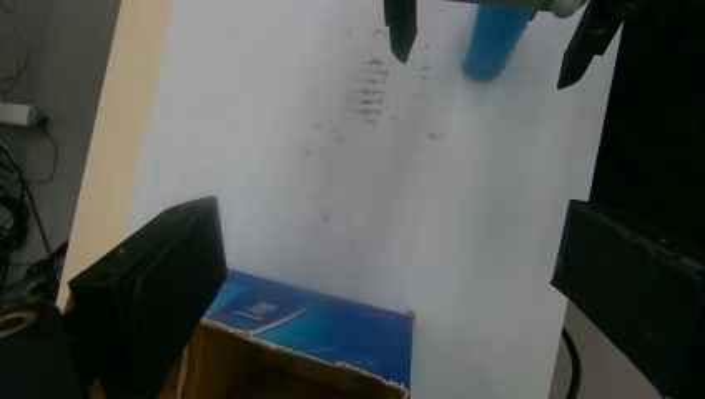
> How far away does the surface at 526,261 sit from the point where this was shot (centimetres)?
Roughly 36.1 centimetres from the viewpoint.
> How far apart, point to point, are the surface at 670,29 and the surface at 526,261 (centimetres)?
Around 32.9 centimetres, point to point.
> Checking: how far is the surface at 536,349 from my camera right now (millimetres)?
The depth is 356 millimetres.
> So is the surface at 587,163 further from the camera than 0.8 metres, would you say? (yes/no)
No.
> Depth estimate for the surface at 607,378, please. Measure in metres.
The surface at 607,378 sits about 0.931 metres away.
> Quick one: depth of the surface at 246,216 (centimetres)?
About 41.2 centimetres.
